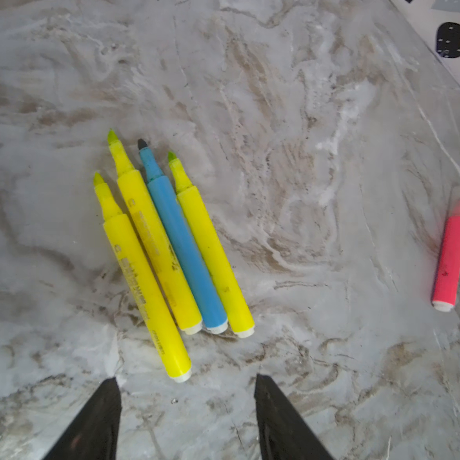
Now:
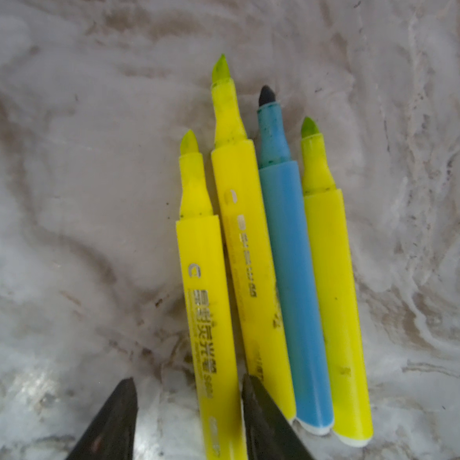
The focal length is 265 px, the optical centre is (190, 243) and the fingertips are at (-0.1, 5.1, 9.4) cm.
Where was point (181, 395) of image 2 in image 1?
[131, 332]
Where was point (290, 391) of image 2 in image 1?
[195, 308]
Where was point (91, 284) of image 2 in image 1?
[58, 273]
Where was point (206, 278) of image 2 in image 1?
[126, 250]
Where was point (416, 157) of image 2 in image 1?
[245, 159]
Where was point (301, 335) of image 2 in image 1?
[194, 273]
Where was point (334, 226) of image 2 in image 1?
[197, 207]
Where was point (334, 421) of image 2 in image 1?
[227, 321]
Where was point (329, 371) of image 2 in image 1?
[217, 292]
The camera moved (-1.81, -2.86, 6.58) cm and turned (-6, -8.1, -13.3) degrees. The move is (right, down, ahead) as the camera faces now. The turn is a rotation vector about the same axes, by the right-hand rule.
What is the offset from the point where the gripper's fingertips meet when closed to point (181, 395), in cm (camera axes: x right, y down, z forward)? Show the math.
Match in image 1: (131, 332)
Lens distortion: small
Corrected for the turn = (131, 332) rotated by (6, 8.1, 13.3) degrees = (155, 290)
Shift in y = 290 - 395 = -105 px
Pixels from centre = 290 - 243 = 47 px
Depth = (focal length · move down - pixels from centre · move ahead) / shift = (265 · (-2.86) - 47 · 6.58) / (-105) = (-757.9 - 309.26) / (-105) = -1067.16 / (-105) = 10.2 cm
Right of the camera ≈ -0.4 cm
Down from the camera ≈ 5.5 cm
From the fingertips = (right, down, depth) - fingertips = (-0.4, 5.5, 10.2) - (-0.1, 5.1, 9.4) = (-0.3, 0.4, 0.8) cm
Would the fingertips close on that exact spot? maybe
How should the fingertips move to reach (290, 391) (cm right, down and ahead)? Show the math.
Match in image 1: (195, 308)
Lens distortion: small
Corrected for the turn = (195, 308) rotated by (6, 8.1, 13.3) degrees = (220, 284)
Shift in y = 284 - 391 = -107 px
Pixels from centre = 284 - 243 = 41 px
Depth = (focal length · move down - pixels from centre · move ahead) / shift = (265 · (-2.86) - 41 · 6.58) / (-107) = (-757.9 - 269.78) / (-107) = -1027.68 / (-107) = 9.6 cm
Right of the camera ≈ 3.6 cm
Down from the camera ≈ 5.0 cm
From the fingertips = (right, down, depth) - fingertips = (3.6, 5.0, 9.6) - (-0.1, 5.1, 9.4) = (3.7, -0.1, 0.2) cm
Would the fingertips close on that exact spot? maybe
